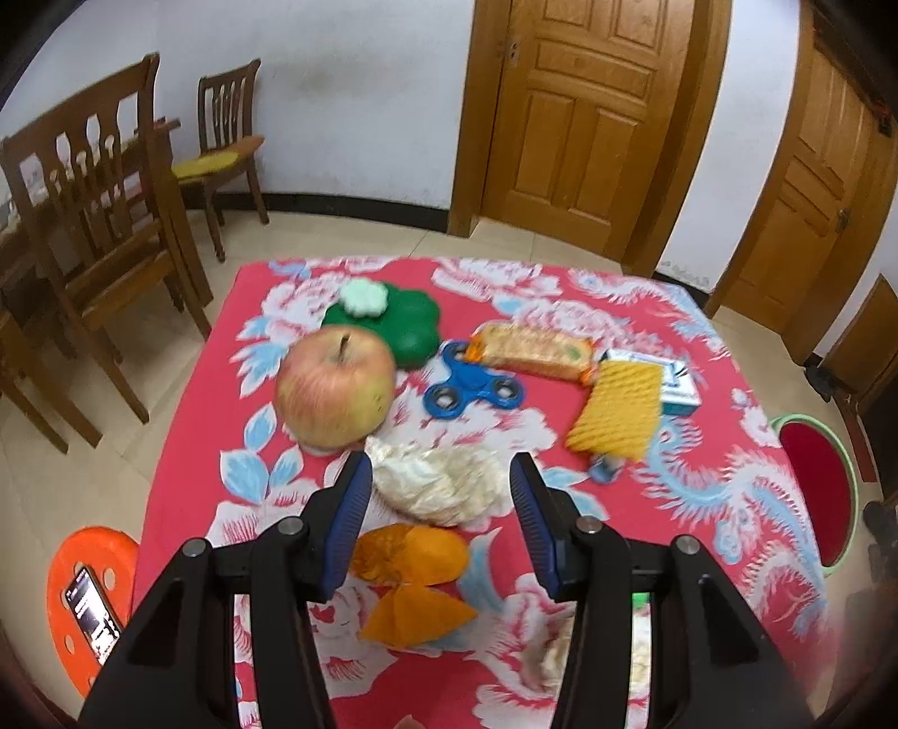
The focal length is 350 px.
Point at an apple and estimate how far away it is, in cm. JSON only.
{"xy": [335, 386], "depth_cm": 17.0}
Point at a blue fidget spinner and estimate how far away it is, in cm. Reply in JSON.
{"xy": [469, 383], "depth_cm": 24.1}
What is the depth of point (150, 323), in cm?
103.7
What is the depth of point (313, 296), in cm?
30.8
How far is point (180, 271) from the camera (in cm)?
70.8
